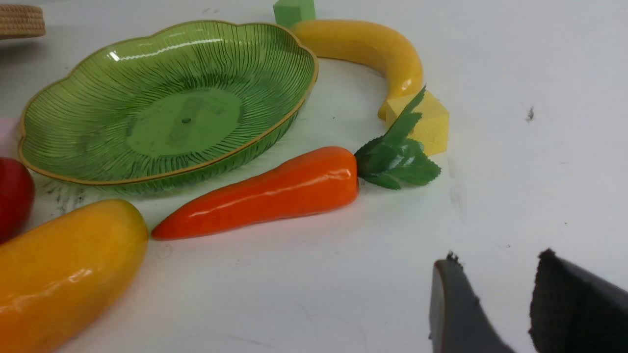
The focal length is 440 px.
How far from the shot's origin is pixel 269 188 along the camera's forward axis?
28.8 centimetres

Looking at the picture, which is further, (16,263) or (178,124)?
(178,124)

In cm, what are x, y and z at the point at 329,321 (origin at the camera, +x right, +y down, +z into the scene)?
(0.4, 7.5, 24.4)

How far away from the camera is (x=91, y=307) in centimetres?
23.6

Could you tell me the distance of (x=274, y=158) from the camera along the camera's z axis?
1.162 feet

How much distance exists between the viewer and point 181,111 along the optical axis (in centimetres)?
41.8

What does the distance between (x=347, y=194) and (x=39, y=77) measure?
430 millimetres

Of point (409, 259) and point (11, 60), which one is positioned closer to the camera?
point (409, 259)

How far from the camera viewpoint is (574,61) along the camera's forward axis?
1.318 feet

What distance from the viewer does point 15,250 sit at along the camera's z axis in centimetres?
23.0

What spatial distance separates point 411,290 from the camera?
25.1 cm

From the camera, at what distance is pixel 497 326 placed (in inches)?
9.07

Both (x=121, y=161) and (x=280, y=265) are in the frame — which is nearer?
(x=280, y=265)

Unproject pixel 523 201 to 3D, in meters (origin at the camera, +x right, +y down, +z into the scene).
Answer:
(0.130, 0.011, 0.289)

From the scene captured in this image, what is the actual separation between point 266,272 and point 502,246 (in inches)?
5.62

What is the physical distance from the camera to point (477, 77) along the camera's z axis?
1.321 feet

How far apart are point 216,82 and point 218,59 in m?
0.025

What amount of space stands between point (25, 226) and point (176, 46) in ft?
0.745

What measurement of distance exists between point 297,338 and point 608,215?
7.93 inches

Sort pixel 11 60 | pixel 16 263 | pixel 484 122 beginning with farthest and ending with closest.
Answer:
pixel 11 60 → pixel 484 122 → pixel 16 263

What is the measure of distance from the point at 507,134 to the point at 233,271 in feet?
0.741

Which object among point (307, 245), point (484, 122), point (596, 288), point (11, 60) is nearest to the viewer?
point (596, 288)

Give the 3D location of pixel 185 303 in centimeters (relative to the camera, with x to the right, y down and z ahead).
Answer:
(-8.1, 7.0, 26.3)
